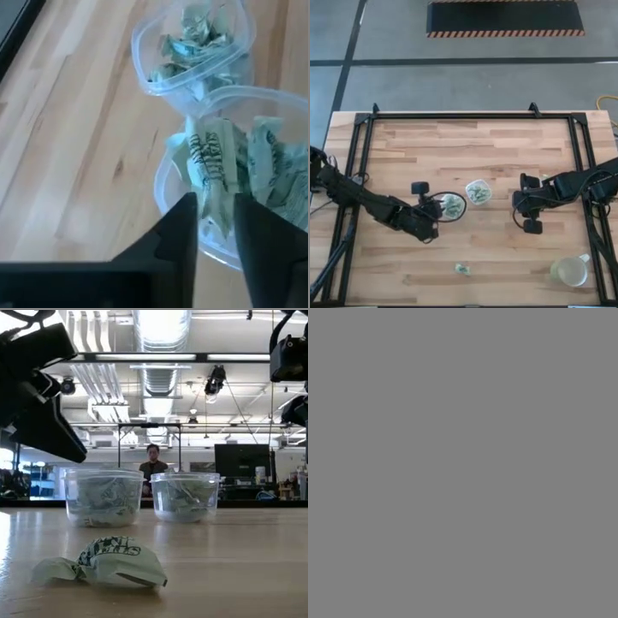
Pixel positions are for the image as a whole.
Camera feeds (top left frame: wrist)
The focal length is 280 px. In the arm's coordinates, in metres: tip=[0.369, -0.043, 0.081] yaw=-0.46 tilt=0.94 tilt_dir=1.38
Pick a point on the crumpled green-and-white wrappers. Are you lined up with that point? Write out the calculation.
Crumpled green-and-white wrappers: at (244, 167)
Where the gripper would land, going straight down: (249, 247)
Gap right in the picture ≈ 0.008 m
Gap up in the picture ≈ 0.029 m
Picture right, in the arm's axes = (cos(yaw), sin(yaw)) = (cos(-0.46), sin(-0.46)) = (0.896, -0.444)
Picture up, in the arm's axes = (-sin(yaw), cos(yaw)) = (0.444, 0.896)
Move = gap right × picture right + gap up × picture up = 0.008 × (0.896, -0.444) + 0.029 × (0.444, 0.896) = (0.020, 0.022) m
New position = tip + move = (0.369, -0.043) + (0.020, 0.022) = (0.389, -0.021) m
Distance to move = √(0.020² + 0.022²) = 0.030 m
Lined up (within 0.02 m)? 0.030 ≥ 0.02, so no
